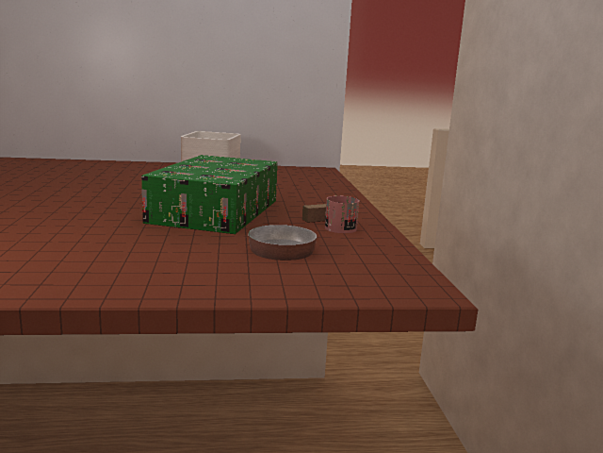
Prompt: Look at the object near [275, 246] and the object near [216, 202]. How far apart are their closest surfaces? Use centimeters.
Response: 4.8

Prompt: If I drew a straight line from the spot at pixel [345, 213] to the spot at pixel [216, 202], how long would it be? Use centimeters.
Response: 20.0

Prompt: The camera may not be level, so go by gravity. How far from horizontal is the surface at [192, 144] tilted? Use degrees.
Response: 90

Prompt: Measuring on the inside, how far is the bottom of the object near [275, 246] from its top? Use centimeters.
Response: 2.0

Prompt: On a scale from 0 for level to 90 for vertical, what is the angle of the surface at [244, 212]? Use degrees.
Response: 90

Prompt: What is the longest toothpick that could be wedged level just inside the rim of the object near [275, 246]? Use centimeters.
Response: 9.2

